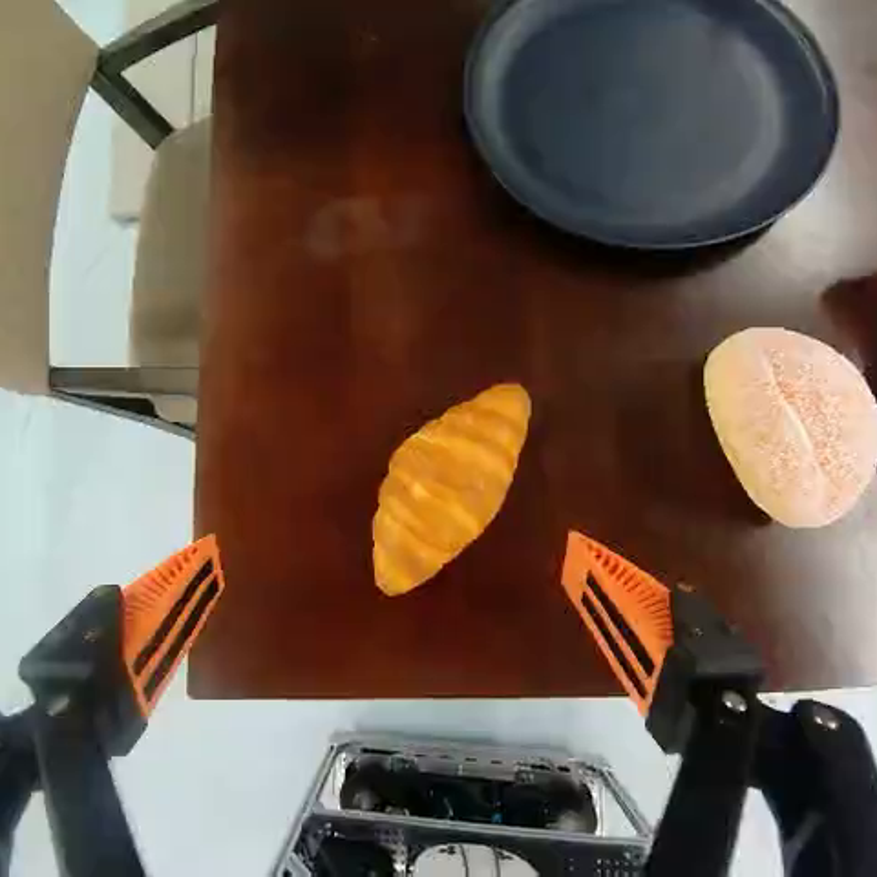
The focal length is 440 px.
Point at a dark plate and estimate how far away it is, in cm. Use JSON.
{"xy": [653, 119], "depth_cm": 30.6}
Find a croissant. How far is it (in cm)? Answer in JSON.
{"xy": [452, 486], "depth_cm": 23.7}
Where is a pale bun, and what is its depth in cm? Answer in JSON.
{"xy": [792, 426], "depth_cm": 21.8}
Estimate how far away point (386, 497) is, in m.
0.251
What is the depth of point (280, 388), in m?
0.302
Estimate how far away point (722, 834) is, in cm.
7.6
